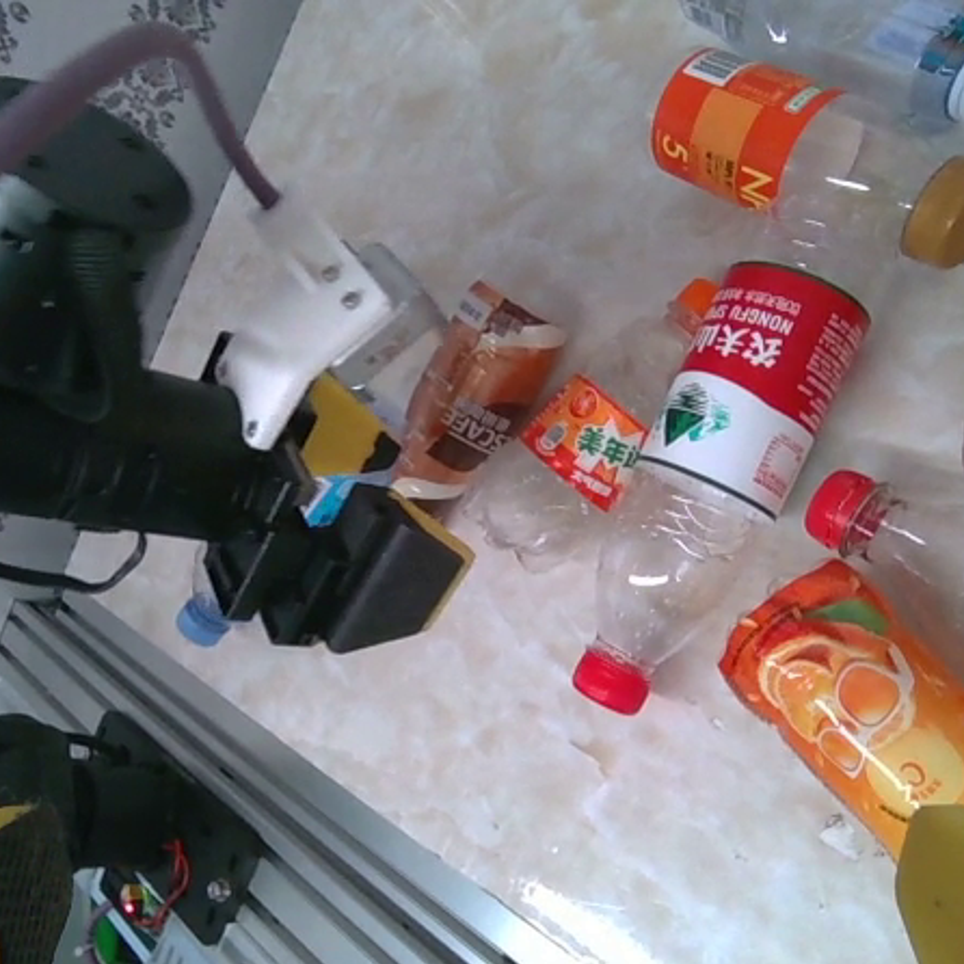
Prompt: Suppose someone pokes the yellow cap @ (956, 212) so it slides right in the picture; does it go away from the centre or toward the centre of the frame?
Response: away from the centre

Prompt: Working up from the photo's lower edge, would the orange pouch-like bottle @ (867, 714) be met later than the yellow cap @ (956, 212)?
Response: no

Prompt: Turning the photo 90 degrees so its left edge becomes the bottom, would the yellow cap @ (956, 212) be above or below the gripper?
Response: above

